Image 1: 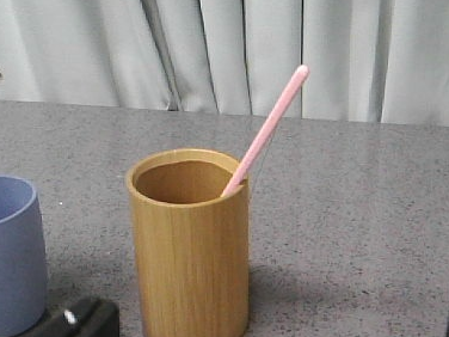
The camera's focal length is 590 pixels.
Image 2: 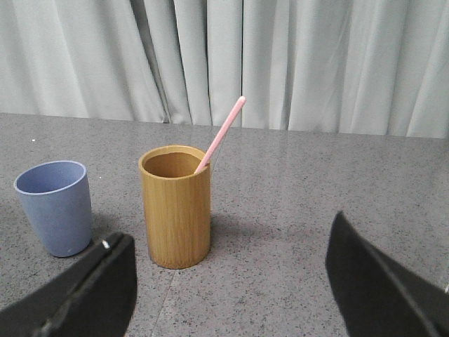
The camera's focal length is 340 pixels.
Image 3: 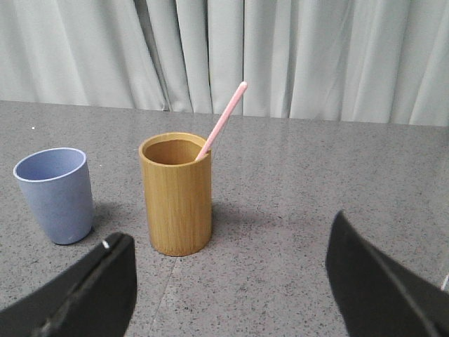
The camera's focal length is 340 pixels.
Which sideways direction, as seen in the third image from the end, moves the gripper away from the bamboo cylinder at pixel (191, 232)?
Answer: Right
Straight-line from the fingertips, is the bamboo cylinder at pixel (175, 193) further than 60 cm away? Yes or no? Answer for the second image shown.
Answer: No
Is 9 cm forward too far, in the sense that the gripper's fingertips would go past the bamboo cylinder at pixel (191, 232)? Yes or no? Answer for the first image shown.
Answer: No
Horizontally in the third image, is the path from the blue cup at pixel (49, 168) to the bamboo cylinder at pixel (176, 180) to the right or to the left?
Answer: Right
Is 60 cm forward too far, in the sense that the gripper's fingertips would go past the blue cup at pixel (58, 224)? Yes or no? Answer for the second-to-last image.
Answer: Yes
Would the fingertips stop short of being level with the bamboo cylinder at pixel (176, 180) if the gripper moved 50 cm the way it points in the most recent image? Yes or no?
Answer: No
